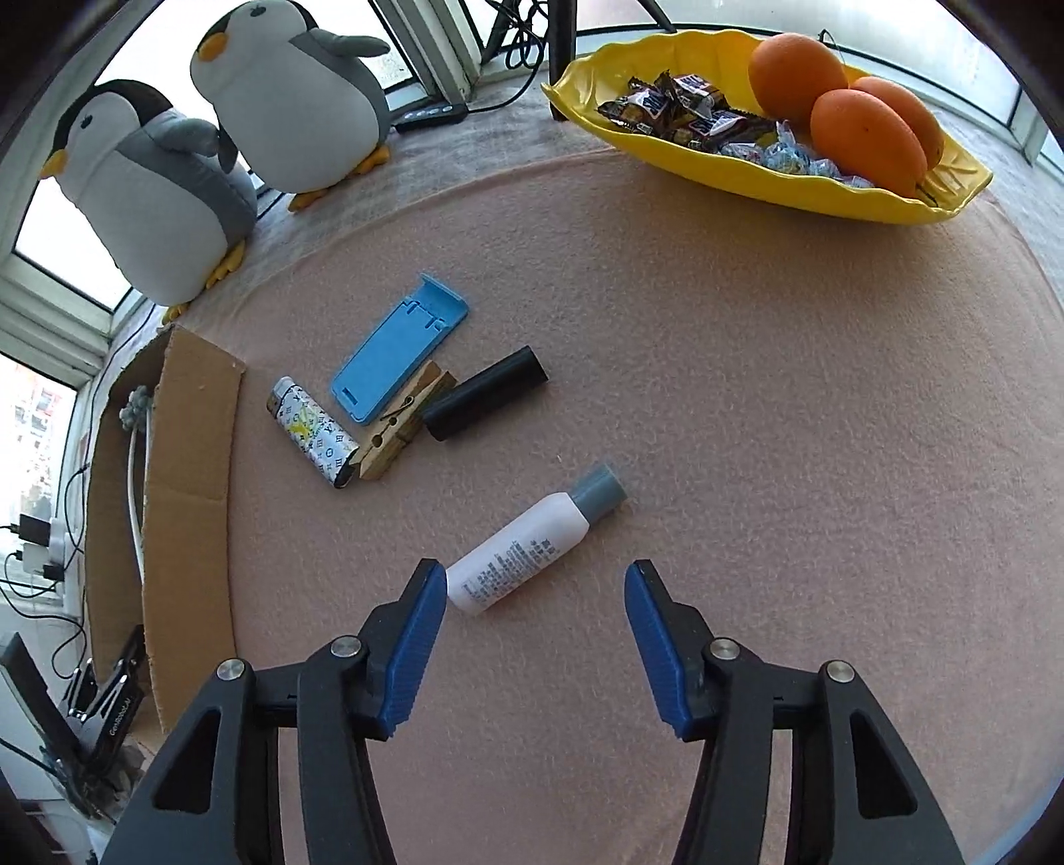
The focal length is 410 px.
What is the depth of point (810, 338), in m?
0.142
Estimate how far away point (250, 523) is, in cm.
19.2
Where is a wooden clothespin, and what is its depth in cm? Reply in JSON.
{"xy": [399, 432], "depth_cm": 16.8}
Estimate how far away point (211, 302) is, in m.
0.276
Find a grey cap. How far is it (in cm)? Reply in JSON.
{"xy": [598, 494], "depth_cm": 13.6}
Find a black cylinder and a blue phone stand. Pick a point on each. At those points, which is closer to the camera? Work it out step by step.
Black cylinder: pixel (485, 402), depth ≈ 15.9 cm
Blue phone stand: pixel (397, 349), depth ≈ 18.6 cm
Depths: 15.9 < 18.6
Answer: black cylinder
